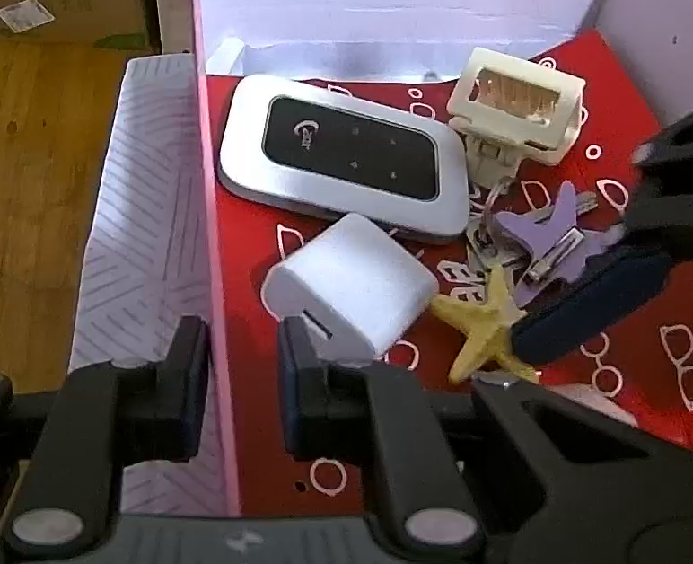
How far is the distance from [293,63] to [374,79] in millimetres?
39

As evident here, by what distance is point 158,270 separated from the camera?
221 millimetres

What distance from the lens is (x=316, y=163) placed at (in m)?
0.24

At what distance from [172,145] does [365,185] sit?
0.261 feet

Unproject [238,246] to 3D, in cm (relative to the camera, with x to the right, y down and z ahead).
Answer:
(-3.7, -1.2, 22.4)

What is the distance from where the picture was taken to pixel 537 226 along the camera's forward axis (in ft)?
0.80

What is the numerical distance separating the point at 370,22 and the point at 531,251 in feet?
0.41

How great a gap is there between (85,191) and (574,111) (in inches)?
39.45

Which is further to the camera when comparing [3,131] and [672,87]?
[3,131]

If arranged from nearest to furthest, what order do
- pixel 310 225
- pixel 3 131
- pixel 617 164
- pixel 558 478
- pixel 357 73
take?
pixel 558 478 < pixel 310 225 < pixel 617 164 < pixel 357 73 < pixel 3 131

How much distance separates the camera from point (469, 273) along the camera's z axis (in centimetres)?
24.4

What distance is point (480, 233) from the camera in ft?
0.81

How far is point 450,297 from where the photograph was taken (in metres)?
0.24

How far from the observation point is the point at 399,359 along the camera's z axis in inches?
8.67

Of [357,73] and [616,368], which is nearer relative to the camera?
[616,368]

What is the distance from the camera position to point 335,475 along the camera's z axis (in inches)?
7.42

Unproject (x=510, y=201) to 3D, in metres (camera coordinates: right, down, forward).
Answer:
(0.066, -0.030, 0.260)

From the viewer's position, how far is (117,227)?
0.23 metres

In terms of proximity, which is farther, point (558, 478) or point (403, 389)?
point (403, 389)

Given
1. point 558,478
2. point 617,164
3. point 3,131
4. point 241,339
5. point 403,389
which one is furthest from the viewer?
point 3,131

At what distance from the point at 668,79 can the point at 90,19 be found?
1254 mm

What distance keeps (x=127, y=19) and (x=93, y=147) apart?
0.30 metres

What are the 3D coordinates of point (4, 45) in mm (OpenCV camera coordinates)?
(-750, -512, 1267)
